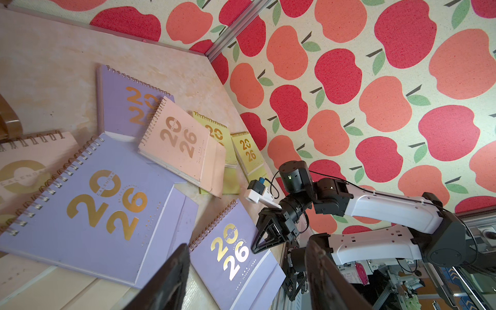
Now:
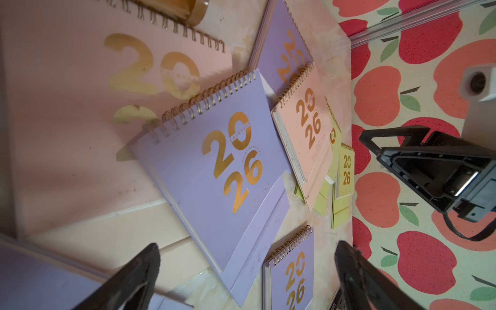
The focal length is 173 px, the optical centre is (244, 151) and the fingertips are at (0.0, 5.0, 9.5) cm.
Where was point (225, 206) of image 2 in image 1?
[114, 240]
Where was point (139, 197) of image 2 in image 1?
[25, 276]
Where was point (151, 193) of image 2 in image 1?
[38, 268]
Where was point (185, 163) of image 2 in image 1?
[55, 232]
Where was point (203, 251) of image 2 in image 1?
[113, 280]
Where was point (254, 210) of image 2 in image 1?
[151, 227]
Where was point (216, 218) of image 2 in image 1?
[109, 251]
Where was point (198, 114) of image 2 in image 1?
[51, 195]
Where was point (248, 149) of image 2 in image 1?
[122, 190]
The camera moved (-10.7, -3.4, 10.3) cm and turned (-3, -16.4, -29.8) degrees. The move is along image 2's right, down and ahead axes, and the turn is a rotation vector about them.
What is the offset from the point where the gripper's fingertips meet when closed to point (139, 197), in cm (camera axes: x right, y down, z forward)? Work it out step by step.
In image 1: (25, 276)
Lens distortion: small, but non-square pixels can throw off triangulation
Depth by eye ≈ 12.7 cm
Right of the camera ≈ -7.7 cm
Down from the camera ≈ 3.1 cm
Offset = (right, down, depth) - fingertips = (-7.7, 3.1, 12.7) - (0.0, 5.0, 9.5) = (-7.7, -1.9, 3.2) cm
Between the fingers? no
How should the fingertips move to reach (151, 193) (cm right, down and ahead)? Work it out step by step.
In image 1: (38, 268)
Lens distortion: small, but non-square pixels can throw off triangulation
Depth by eye ≈ 13.3 cm
Right of the camera ≈ -7.2 cm
Down from the camera ≈ 3.0 cm
Offset = (right, down, depth) - fingertips = (-7.2, 3.0, 13.3) - (0.0, 5.0, 9.5) = (-7.2, -2.0, 3.8) cm
Between the fingers? no
